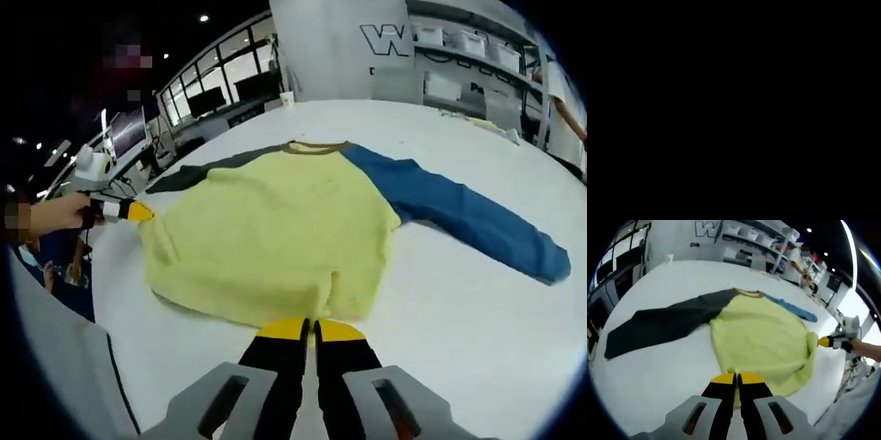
In camera coordinates, the small white cup @ [670, 259] has a depth of 467 mm.
Given the spot at pixel [724, 312] and the person @ [800, 261], the farther one from the lens is the person @ [800, 261].
The distance from the camera to the spot at pixel [719, 257] is 1296 mm.
From the viewpoint of this photo, the spot at pixel [713, 267] is 538 mm away.
How much farther the spot at pixel [773, 272] is than the spot at pixel [672, 375] from the camera: 1965 mm.
distance from the small white cup @ [670, 259] to the person @ [800, 261] is roughly 1673 mm
